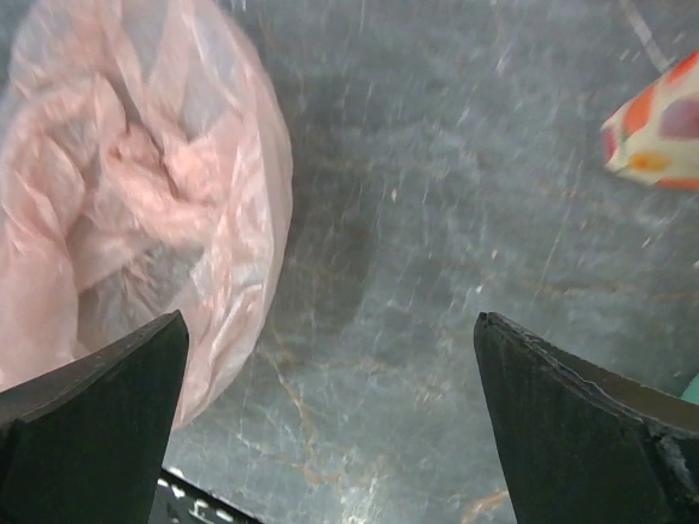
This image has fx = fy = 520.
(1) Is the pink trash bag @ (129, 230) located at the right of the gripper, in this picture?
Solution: nope
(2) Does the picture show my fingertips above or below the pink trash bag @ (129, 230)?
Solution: below
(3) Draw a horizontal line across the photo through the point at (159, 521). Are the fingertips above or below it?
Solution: above
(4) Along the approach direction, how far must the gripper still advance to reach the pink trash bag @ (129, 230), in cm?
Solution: around 14.6 cm
